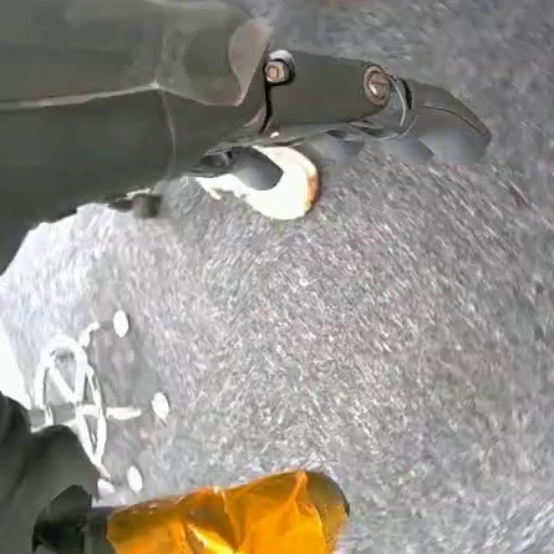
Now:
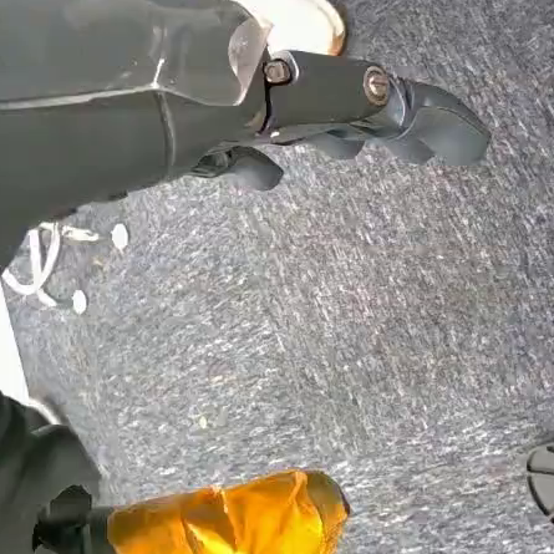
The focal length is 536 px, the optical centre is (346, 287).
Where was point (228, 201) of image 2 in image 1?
[251, 347]
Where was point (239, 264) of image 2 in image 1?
[275, 404]
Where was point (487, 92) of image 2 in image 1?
[454, 189]
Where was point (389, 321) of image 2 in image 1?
[429, 423]
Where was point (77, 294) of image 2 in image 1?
[132, 473]
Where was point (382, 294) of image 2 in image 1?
[415, 398]
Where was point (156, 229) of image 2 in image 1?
[192, 391]
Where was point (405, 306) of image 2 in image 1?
[439, 404]
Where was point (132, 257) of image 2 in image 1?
[175, 423]
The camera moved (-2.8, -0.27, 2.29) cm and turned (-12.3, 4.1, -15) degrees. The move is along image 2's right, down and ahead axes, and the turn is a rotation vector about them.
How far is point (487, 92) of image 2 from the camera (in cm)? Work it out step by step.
Match in image 1: (454, 189)
Lens distortion: small
With the camera's turn undone = (454, 189) rotated by (12.3, -4.1, 15) degrees = (458, 96)
Shift in x = 458 - 487 = -29 px
Pixels from centre = 458 - 346 = 112 px
Depth = (focal length × move right - pixels from centre × move ahead) / shift = (536 × (-2.8) - 112 × 2.29) / (-29) = (-1500.8 - 256.48) / (-29) = -1757.28 / (-29) = 60.6 cm
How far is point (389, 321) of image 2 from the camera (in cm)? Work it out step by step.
Match in image 1: (429, 423)
Lens distortion: small
With the camera's turn undone = (429, 423) rotated by (12.3, -4.1, 15) degrees = (367, 317)
Shift in x = 367 - 389 = -22 px
Pixels from centre = 367 - 346 = 21 px
Depth = (focal length × move right - pixels from centre × move ahead) / shift = (536 × (-2.8) - 21 × 2.29) / (-22) = (-1500.8 - 48.09) / (-22) = -1548.89 / (-22) = 70.4 cm
